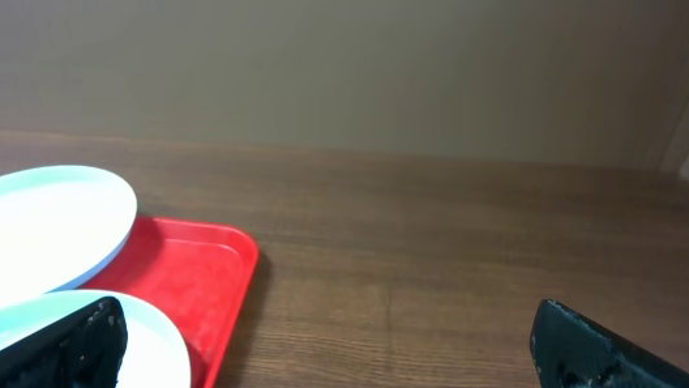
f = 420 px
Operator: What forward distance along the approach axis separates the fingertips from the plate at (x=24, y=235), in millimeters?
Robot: About 250 millimeters.
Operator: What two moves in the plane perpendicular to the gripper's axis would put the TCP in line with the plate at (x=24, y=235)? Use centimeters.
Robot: Left by 28.2 centimeters / down by 15.0 centimeters.
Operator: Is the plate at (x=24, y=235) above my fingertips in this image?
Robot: Yes.
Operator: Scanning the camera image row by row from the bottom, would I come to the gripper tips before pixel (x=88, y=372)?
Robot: No.
